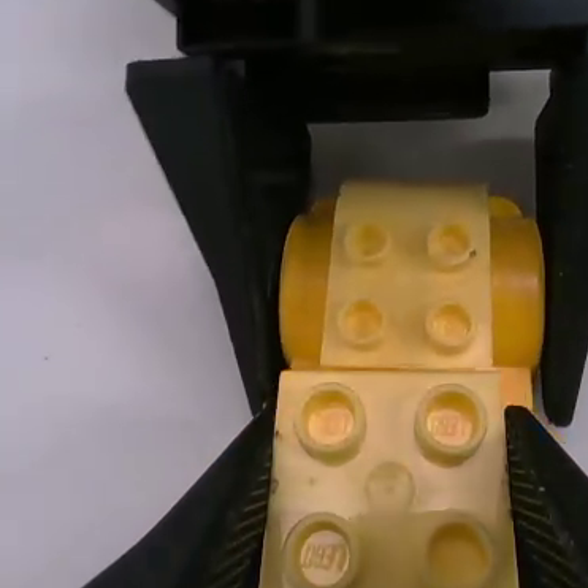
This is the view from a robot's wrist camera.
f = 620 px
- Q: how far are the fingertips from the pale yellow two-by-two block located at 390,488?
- 1.3 cm
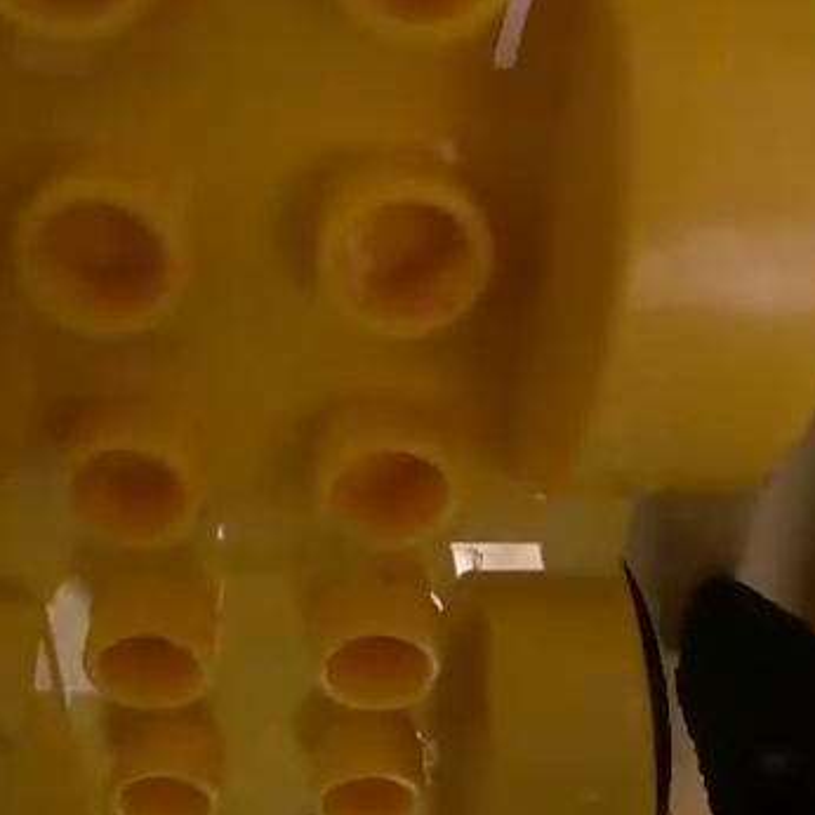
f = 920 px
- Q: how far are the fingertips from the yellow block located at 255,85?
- 6.3 cm
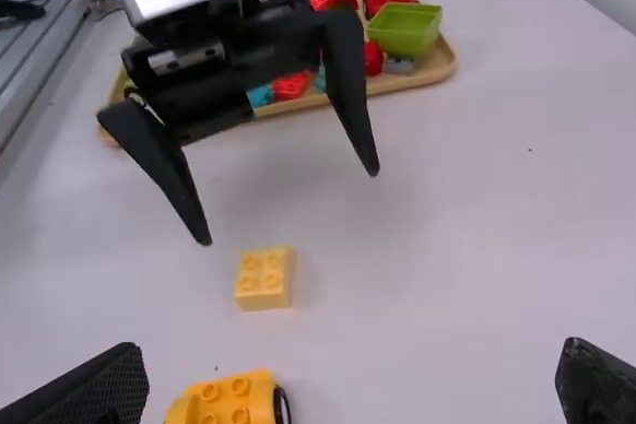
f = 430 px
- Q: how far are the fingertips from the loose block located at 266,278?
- 18.6 cm
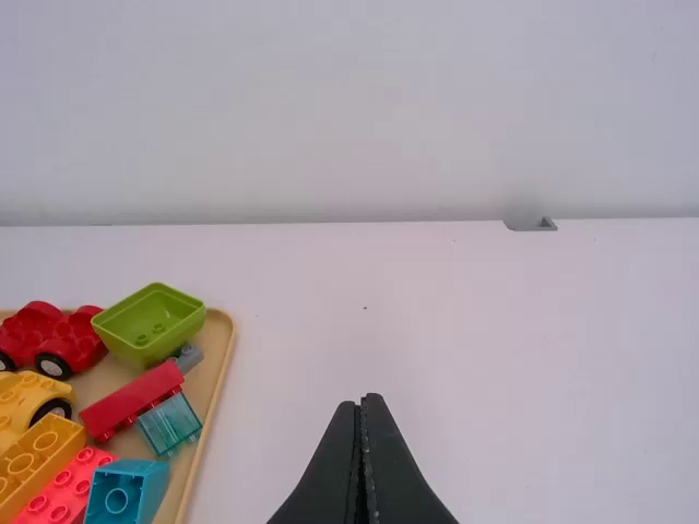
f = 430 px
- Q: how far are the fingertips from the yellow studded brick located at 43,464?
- 25.3 cm
